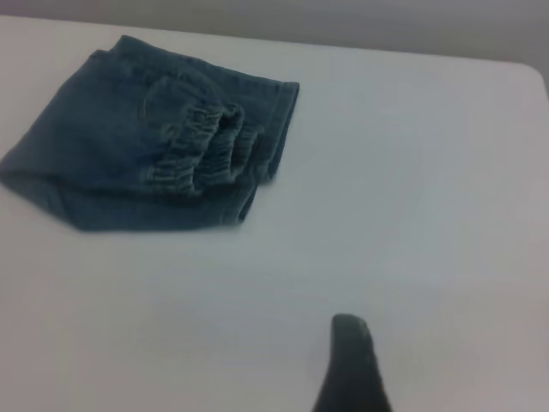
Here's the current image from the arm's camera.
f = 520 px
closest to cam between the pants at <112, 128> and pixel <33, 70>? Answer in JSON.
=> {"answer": "pants at <112, 128>"}
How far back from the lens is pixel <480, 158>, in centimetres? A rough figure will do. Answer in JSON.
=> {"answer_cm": 61}
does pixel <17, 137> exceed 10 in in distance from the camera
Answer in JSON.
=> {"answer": true}
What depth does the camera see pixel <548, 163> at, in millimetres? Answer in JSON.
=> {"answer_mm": 610}
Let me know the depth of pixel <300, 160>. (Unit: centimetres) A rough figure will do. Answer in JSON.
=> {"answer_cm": 61}
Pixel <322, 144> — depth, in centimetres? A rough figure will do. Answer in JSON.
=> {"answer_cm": 63}
